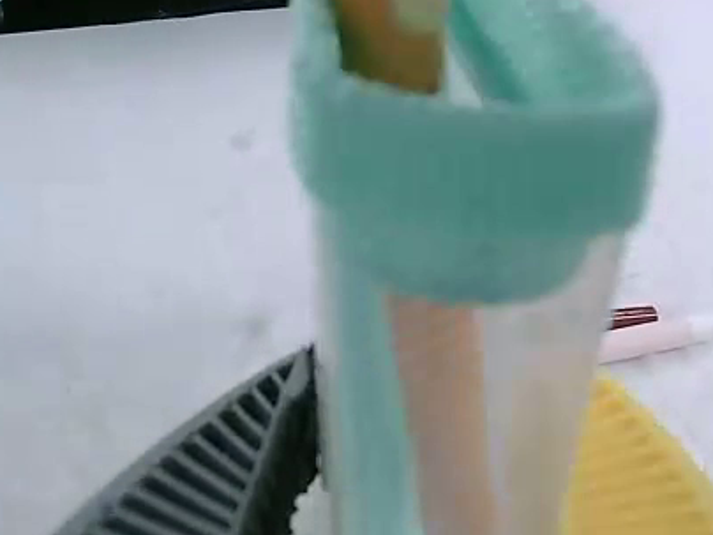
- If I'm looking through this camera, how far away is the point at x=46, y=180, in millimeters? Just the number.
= 369
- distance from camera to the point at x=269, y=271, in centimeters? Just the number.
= 34.0
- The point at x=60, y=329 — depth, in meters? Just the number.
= 0.315
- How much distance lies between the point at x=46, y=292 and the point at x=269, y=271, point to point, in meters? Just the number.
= 0.089
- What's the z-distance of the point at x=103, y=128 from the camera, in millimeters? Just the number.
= 394
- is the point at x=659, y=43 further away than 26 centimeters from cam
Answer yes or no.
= yes
